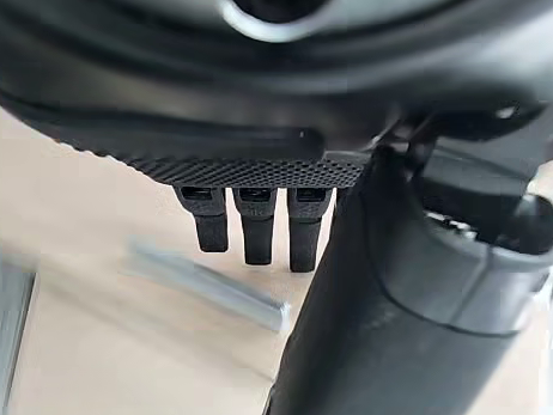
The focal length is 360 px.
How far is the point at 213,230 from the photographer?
0.160 m

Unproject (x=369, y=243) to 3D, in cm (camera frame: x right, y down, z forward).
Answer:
(1.4, 0.5, 5.4)

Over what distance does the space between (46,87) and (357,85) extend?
0.047 metres

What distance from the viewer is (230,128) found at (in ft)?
0.206

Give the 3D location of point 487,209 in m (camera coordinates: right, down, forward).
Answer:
(0.033, 0.000, 0.056)

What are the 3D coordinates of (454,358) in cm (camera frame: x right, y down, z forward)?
(2.7, 2.3, 5.2)

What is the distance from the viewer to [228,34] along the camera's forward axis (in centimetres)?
5.1

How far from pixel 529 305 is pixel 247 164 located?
6.4 cm

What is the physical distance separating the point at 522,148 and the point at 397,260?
25mm

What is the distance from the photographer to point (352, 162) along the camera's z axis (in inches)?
3.23

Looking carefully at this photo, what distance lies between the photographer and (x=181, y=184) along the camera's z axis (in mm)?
106

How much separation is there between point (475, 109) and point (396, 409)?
49mm

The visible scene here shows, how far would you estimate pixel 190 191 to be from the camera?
0.128 m

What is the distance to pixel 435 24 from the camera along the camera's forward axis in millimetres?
48

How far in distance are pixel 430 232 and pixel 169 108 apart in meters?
0.044

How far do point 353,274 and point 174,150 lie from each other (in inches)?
1.57

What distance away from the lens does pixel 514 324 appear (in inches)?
2.00

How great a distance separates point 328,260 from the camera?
0.061 meters
